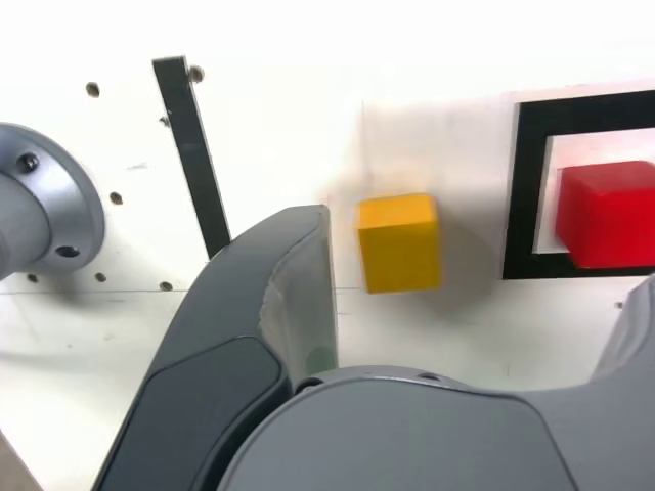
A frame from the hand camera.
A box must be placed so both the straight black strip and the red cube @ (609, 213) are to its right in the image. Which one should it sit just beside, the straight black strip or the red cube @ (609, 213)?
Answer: the straight black strip
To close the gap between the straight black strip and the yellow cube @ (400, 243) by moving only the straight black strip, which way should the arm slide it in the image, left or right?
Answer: right
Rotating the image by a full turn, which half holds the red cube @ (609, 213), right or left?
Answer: right
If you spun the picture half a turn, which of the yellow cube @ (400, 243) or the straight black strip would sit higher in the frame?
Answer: the yellow cube
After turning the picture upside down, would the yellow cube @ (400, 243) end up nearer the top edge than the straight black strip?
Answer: yes
